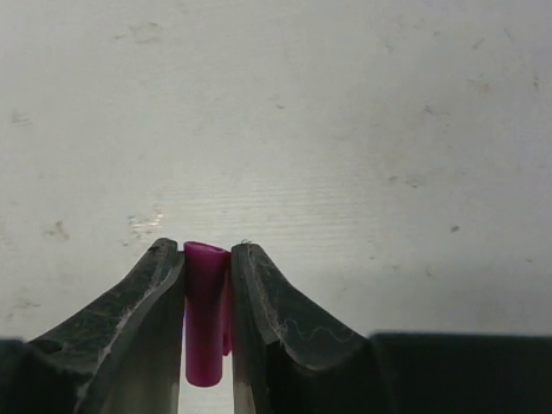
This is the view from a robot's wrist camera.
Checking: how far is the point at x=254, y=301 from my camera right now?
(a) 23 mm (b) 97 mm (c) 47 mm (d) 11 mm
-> b
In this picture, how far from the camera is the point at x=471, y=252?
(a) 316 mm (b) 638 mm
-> a
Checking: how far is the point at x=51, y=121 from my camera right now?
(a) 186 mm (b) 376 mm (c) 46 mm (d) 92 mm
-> b
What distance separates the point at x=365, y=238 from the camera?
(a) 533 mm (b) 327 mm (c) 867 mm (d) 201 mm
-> b
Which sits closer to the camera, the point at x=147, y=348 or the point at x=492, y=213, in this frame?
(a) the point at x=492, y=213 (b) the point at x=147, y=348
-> b
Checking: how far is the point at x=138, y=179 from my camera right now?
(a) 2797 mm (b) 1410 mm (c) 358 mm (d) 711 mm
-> c
